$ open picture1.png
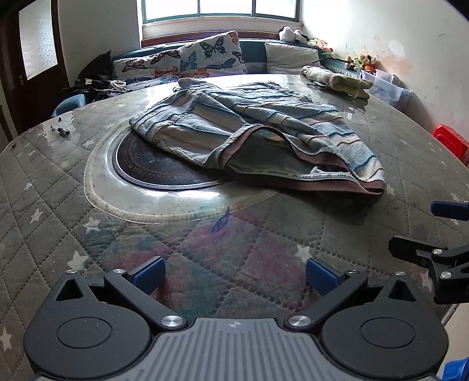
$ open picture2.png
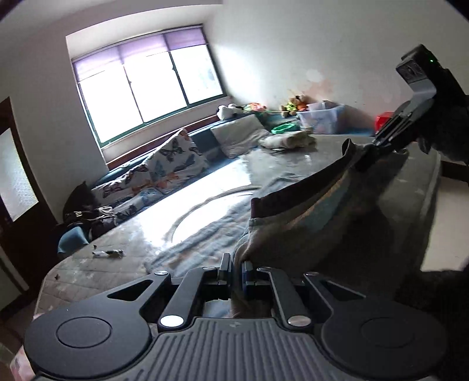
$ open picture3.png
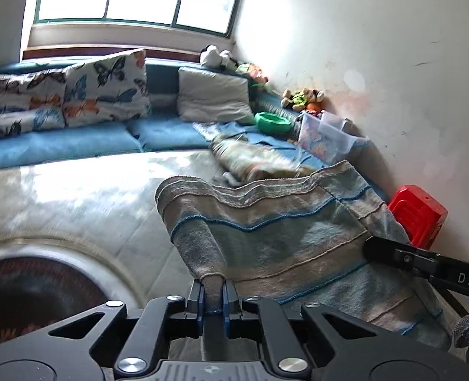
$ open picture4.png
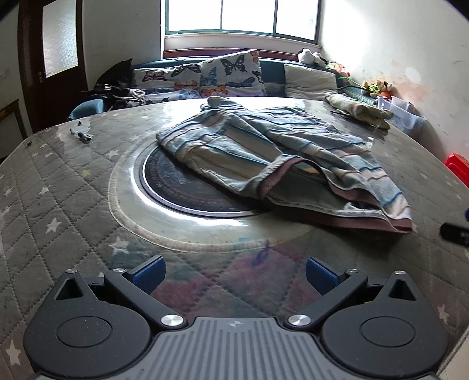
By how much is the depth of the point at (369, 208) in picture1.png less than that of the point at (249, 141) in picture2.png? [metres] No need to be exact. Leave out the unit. 2.10
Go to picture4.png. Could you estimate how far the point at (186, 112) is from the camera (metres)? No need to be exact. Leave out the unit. 0.46
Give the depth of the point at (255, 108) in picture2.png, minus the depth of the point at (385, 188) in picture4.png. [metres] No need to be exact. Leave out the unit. 2.37
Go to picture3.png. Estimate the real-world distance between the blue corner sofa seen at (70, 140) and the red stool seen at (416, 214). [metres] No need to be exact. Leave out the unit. 1.84
